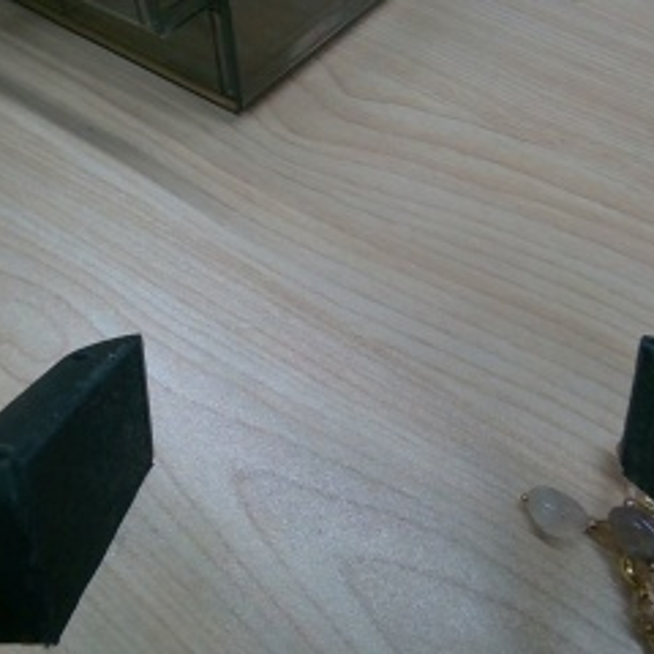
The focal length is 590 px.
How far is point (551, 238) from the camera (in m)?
0.159
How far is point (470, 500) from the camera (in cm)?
12.2
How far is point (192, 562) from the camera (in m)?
0.115
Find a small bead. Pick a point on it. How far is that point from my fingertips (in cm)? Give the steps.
Where the fingertips would meet: pixel (380, 361), depth ≈ 11.2 cm
Small bead: pixel (557, 513), depth ≈ 11.9 cm
Ahead = object depth - fingertip depth = 11.9 - 11.2 = 0.7 cm
Right of the fingertips ≈ 3.6 cm
Down from the fingertips ≈ 3.1 cm
Straight-line distance = sqrt(ahead^2 + right^2 + down^2) = sqrt(0.7^2 + 3.6^2 + 3.1^2) = 4.8 cm
